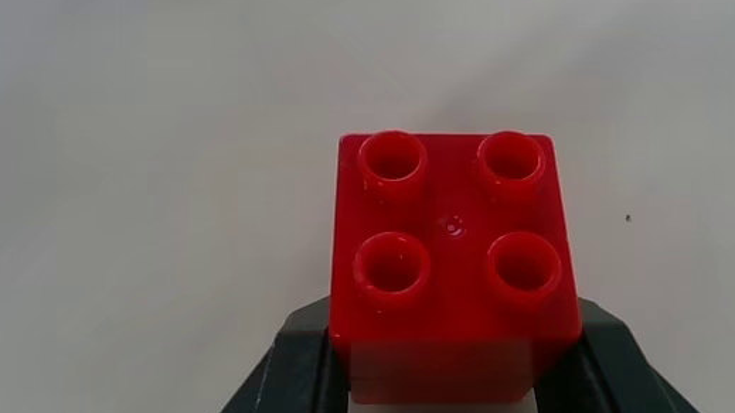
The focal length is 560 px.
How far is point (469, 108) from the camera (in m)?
0.14
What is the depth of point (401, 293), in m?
0.07
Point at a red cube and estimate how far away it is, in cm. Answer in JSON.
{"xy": [455, 306], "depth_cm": 7.2}
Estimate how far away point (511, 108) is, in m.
0.14
